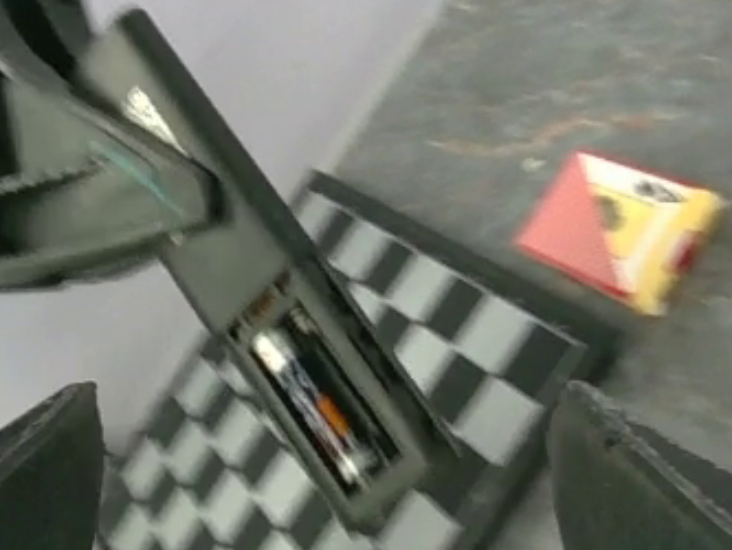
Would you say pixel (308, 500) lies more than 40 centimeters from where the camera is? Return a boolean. True
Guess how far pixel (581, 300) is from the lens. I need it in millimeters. It's 500 millimeters away.
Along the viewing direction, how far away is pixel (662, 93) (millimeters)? It's about 528 millimeters away.
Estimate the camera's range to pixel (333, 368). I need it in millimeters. I'd estimate 231 millimeters.
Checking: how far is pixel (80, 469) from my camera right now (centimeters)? Depth: 13.2 centimeters.
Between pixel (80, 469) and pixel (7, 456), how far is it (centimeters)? Somewhere around 2.5 centimeters.
